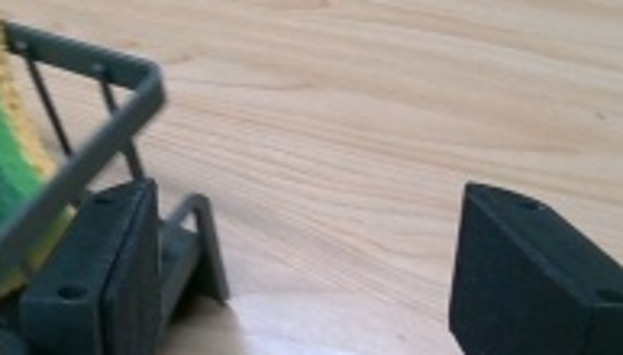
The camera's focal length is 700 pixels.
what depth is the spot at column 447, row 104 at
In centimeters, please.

30.7

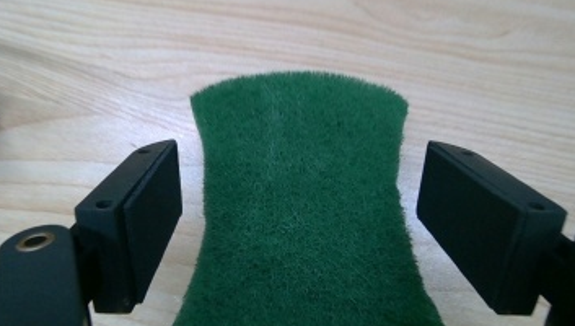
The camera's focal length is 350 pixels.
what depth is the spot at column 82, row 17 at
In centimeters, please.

17.2

